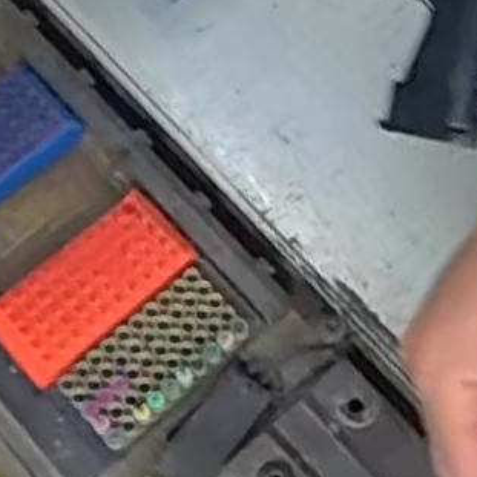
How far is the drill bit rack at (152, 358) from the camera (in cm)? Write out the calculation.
Edge pixels: (84, 419), (225, 295)
Real span ≈ 10.4 cm
Apparent span = √((225 - 84)² + (419 - 295)²) = 188 px
Focal length ≈ 1070 px
Distance = focal length · real span / apparent span = 1070 · 10.4 / 188 = 59.2 cm
